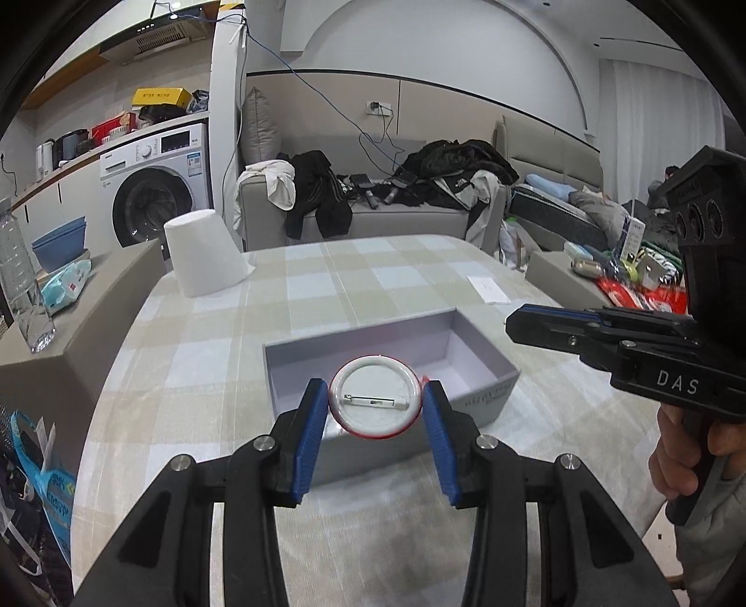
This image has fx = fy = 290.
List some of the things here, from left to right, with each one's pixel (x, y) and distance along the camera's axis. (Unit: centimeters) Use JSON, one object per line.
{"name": "white paper roll", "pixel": [205, 259], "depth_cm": 38.0}
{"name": "gray pillow", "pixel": [260, 140], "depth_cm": 113.4}
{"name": "gray sofa", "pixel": [264, 222], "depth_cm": 107.8}
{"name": "black jacket", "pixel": [318, 189], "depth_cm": 120.8}
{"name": "black jacket", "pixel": [440, 158], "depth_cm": 133.9}
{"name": "gray cardboard box", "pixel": [478, 381], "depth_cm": 25.2}
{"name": "white paper card", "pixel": [486, 287], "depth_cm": 45.5}
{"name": "gray sofa", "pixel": [551, 272], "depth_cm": 45.7}
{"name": "gray pillow", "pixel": [609, 215], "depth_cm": 119.2}

